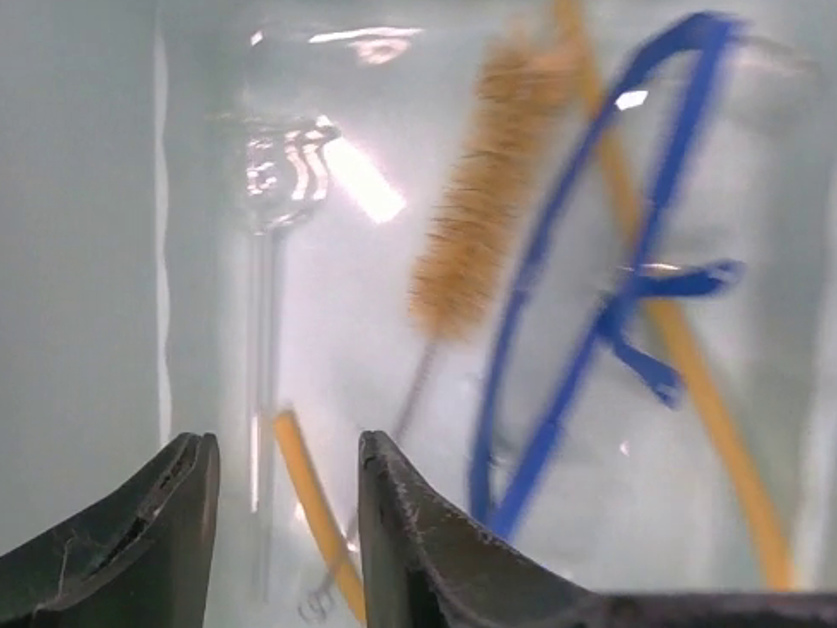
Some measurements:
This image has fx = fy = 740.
### Suppose the thin stem near (263, 335) is pushed on its left side, camera view. Does it slide toward the bristle brush near (481, 206)?
yes

### With x increasing toward the image's left edge, which of the thin stem near (263, 335) or the bristle brush near (481, 206) has the larger x?
the thin stem

